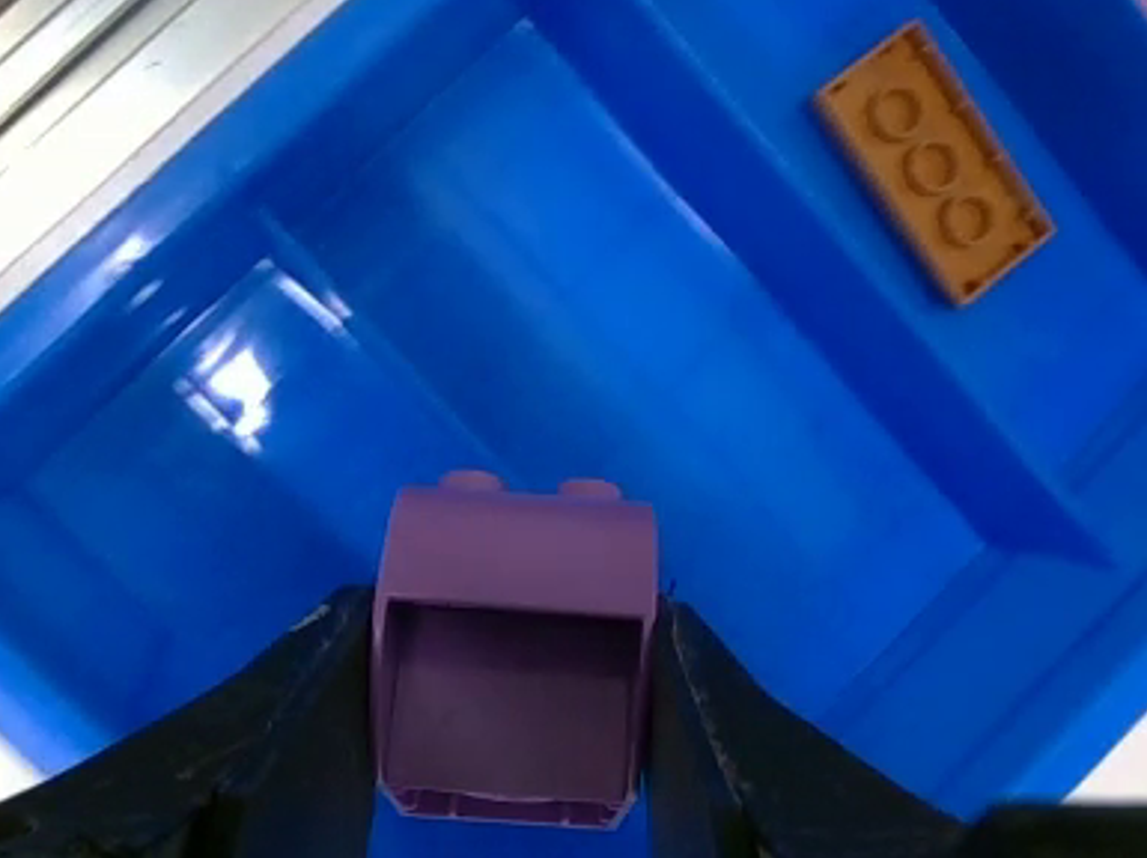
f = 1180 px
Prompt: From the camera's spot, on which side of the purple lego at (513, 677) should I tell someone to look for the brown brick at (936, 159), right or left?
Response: right

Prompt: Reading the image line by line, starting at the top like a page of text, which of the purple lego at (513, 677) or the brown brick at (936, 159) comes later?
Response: the purple lego

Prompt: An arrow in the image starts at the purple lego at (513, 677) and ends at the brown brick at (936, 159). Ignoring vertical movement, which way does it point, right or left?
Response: right

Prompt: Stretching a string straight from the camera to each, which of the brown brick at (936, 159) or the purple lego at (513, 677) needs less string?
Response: the purple lego

